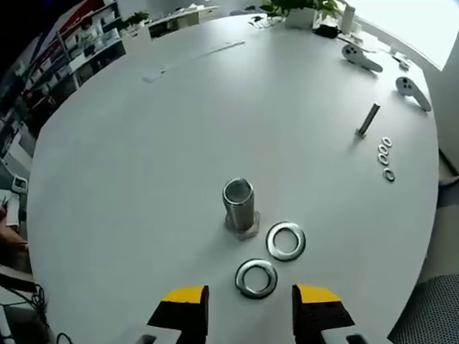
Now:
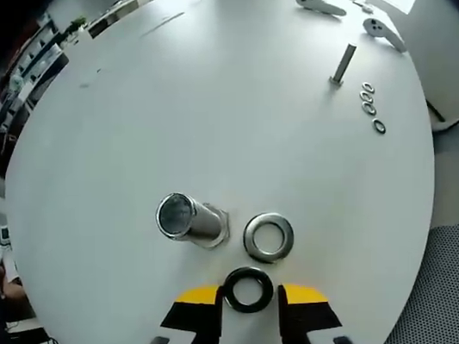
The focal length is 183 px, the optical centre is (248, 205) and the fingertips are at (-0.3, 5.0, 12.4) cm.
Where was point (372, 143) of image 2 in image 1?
[381, 188]
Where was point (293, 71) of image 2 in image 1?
[326, 119]
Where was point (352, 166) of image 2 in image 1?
[361, 202]
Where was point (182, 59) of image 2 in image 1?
[236, 85]
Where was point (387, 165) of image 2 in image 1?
[390, 207]
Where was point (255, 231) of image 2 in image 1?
[276, 233]
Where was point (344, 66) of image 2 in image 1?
[369, 122]
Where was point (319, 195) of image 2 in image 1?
[331, 218]
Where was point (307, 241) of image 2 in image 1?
[318, 252]
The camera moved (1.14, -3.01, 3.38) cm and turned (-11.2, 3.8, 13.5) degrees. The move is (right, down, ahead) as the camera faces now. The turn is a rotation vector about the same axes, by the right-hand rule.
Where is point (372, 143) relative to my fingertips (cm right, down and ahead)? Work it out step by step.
Match in image 1: (381, 188)
Lens distortion: too large to triangulate
Depth by eye ≈ 14.6 cm
Right of the camera ≈ 12.5 cm
Down from the camera ≈ -6.3 cm
Offset = (right, down, depth) − fingertips = (12.5, -6.3, 14.6) − (-0.3, 5.0, 12.4) = (12.8, -11.3, 2.2) cm
Between the fingers? no
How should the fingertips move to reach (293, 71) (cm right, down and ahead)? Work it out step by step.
Match in image 1: (326, 119)
Lens distortion: too large to triangulate
Depth by eye ≈ 16.5 cm
Right of the camera ≈ 5.1 cm
Down from the camera ≈ -15.4 cm
Offset = (right, down, depth) − fingertips = (5.1, -15.4, 16.5) − (-0.3, 5.0, 12.4) = (5.4, -20.4, 4.1) cm
Between the fingers? no
